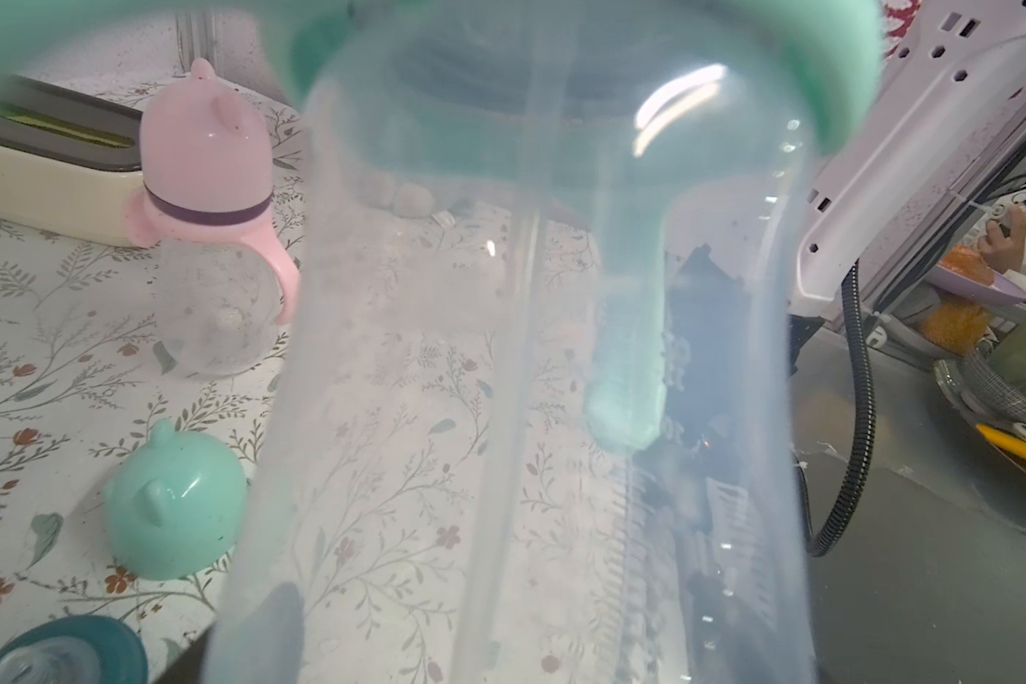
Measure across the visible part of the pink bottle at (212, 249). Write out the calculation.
True size ≈ 18.3 cm
Edges: (177, 82), (238, 372)
Size in the image = √((238 − 177)² + (372 − 82)²) = 296 px
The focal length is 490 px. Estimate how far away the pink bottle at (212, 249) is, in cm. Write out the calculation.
Depth = focal length × true size ÷ size in the image = 490 × 18.3 ÷ 296 = 30.3 cm
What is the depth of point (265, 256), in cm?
31.4
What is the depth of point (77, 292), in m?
0.372
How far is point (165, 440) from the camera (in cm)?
27.3
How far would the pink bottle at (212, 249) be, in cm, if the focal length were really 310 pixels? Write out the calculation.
Depth = focal length × true size ÷ size in the image = 310 × 18.3 ÷ 296 = 19.2 cm
